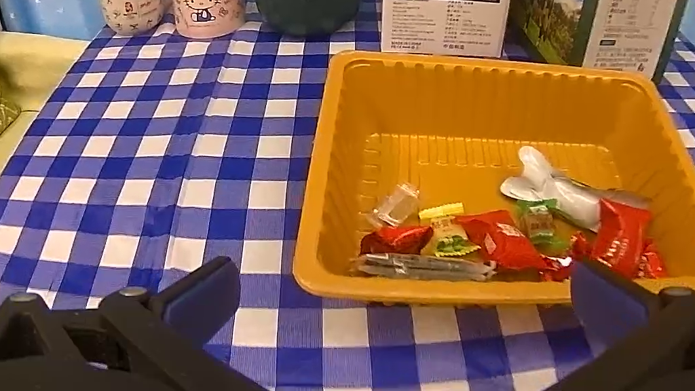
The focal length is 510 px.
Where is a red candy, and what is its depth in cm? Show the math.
Position in the image: (387, 240)
Opposite edges: (361, 240), (429, 239)
Size in the image = sqrt((429 - 361)^2 + (240 - 239)^2) = 68 px
True size: about 4.3 cm
Distance = focal length * true size / size in the image = 510 * 4.3 / 68 = 32.2 cm
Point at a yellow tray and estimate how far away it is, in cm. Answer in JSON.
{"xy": [444, 127], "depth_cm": 41.7}
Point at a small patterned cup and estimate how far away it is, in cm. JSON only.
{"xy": [132, 1], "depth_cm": 50.4}
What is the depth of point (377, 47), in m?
0.54
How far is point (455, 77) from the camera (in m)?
0.39
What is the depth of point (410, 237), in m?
0.31
